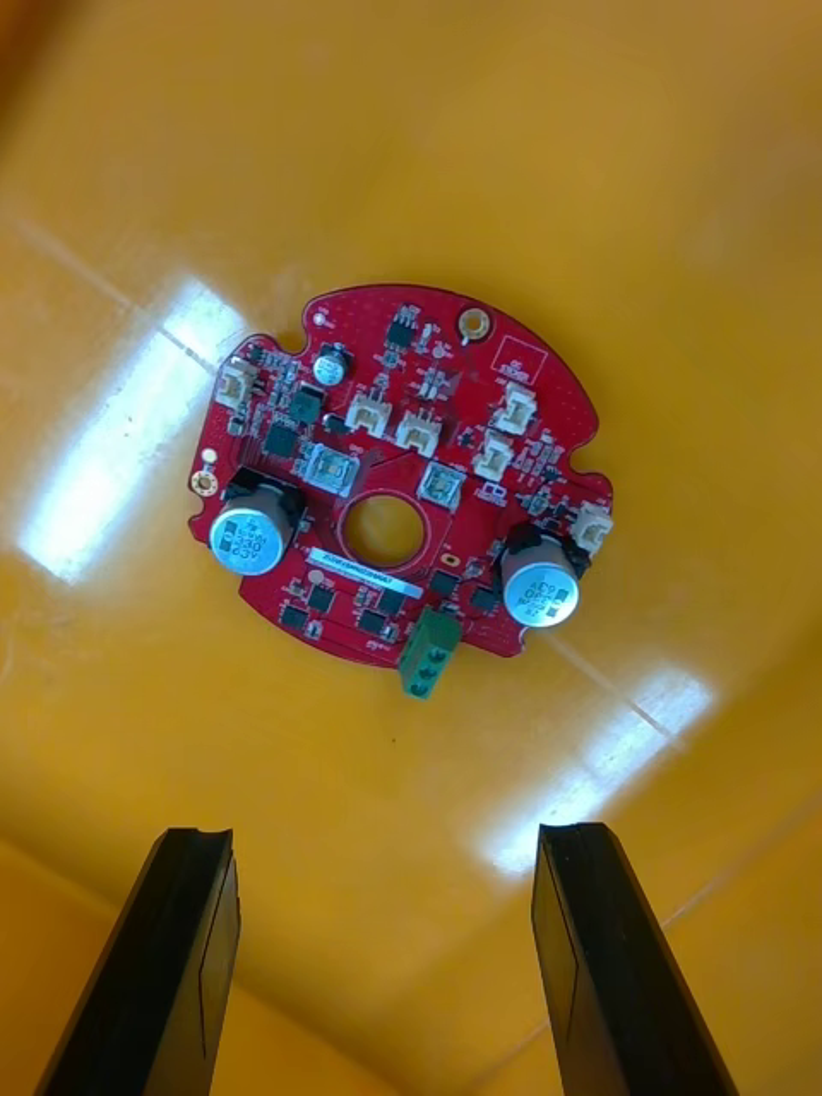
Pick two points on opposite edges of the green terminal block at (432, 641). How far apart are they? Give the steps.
True size ≈ 2.1 cm
Edges: (407, 692), (446, 614)
Apparent size = sqrt((446 - 407)^2 + (692 - 614)^2) = 87 px
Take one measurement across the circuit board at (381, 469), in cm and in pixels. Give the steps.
True size ≈ 8.9 cm
Edges: (206, 420), (603, 533)
Apparent size = sqrt((603 - 206)^2 + (533 - 420)^2) = 413 px
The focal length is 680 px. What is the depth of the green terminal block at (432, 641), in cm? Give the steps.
Depth = focal length * true size / apparent size = 680 * 2.1 / 87 = 16.4 cm
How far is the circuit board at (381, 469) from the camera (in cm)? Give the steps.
Depth = focal length * true size / apparent size = 680 * 8.9 / 413 = 14.7 cm
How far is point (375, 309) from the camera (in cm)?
13.5
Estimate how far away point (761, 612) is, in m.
0.168
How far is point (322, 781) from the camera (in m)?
0.185
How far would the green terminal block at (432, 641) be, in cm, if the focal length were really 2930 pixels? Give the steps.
Depth = focal length * true size / apparent size = 2930 * 2.1 / 87 = 70.7 cm
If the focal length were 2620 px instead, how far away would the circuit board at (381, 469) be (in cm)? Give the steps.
Depth = focal length * true size / apparent size = 2620 * 8.9 / 413 = 56.5 cm
